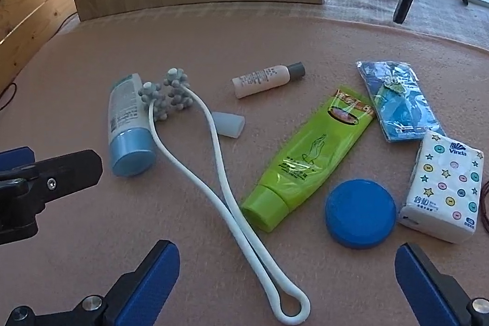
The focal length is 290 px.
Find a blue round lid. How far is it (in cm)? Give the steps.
Location: (361, 211)
Edges: (324, 214), (396, 214)
Apparent span = 396 - 324 = 72 px
Physical span ≈ 5.0 cm
Distance from the camera = focal length * physical span / apparent span = 290 * 5.0 / 72 = 20.1 cm
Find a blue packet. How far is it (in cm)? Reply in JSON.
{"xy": [405, 114], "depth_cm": 24.1}
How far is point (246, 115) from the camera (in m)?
0.265
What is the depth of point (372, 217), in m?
0.188
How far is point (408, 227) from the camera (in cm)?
19.4
